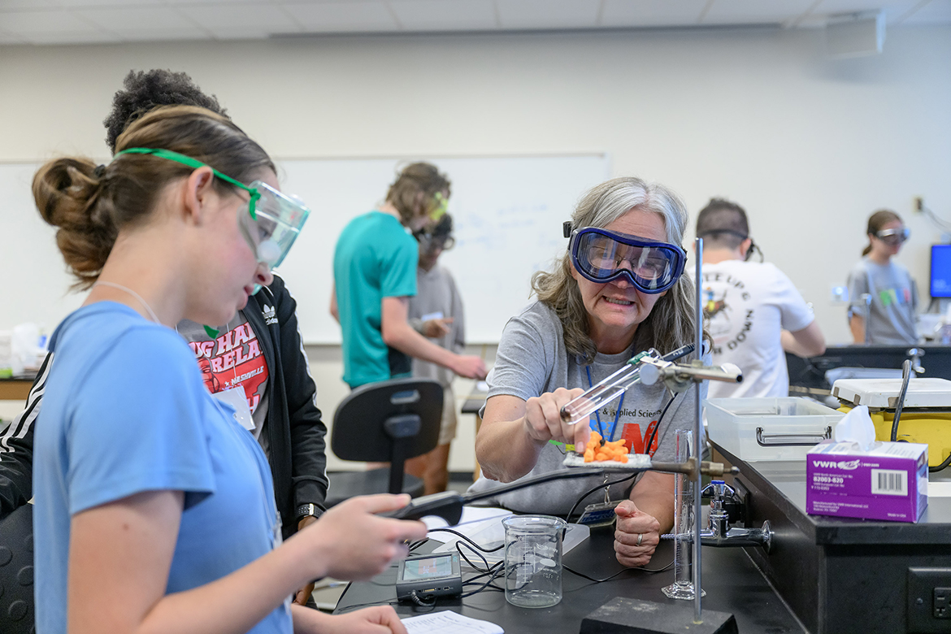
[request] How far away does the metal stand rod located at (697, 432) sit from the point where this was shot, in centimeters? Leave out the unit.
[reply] 109.9
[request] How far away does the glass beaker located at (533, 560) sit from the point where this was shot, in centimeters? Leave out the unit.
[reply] 122.4
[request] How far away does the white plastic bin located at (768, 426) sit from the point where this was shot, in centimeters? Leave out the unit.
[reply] 134.6
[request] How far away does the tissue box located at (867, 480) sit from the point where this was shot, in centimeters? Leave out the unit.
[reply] 107.2
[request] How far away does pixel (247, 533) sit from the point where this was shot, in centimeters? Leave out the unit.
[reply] 91.0
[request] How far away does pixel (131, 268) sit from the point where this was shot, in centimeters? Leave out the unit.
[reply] 91.1
